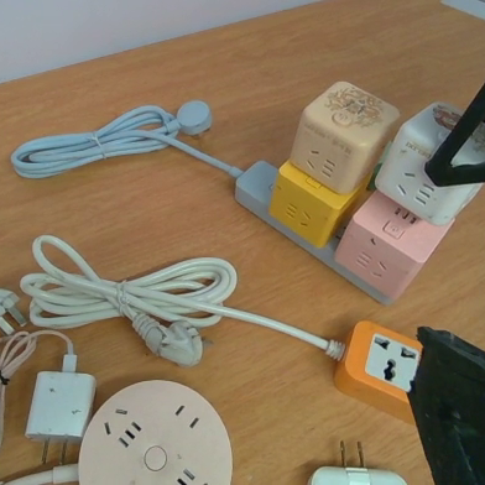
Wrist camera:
sideways offset the white adapter located at <158, 434> vs gripper
Measure in millimetres. Count right as positive. Answer: -16
In the image, to point at the white adapter located at <158, 434>, up or down for the end effector? Answer: down
Give the along-axis distance from the fingertip plane to the plug located at <377, 366>. Measure in millimetres. Answer: 187
